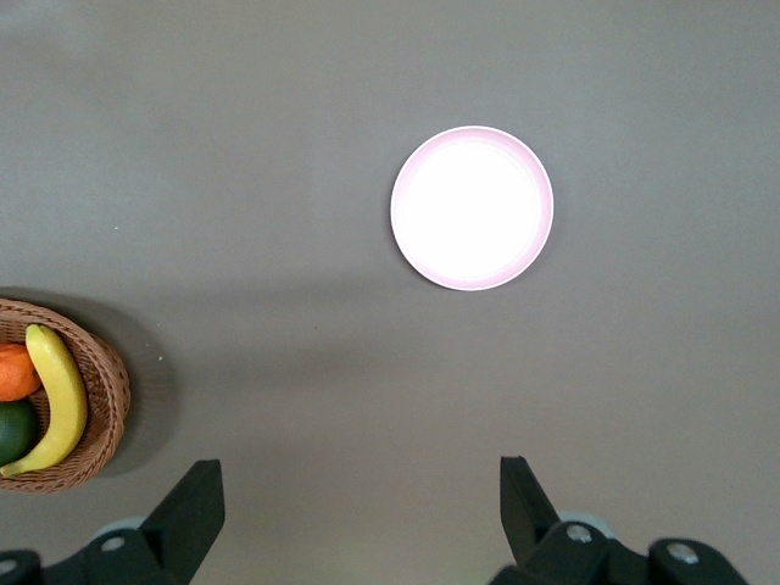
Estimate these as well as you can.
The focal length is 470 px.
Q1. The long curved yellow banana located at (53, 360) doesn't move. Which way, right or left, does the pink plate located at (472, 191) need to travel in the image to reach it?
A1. left

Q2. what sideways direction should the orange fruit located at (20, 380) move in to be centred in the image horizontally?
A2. right

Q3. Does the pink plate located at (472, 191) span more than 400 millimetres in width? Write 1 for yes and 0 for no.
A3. 0

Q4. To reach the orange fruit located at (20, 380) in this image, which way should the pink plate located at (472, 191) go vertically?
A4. down

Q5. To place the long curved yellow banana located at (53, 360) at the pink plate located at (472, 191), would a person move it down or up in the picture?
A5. up

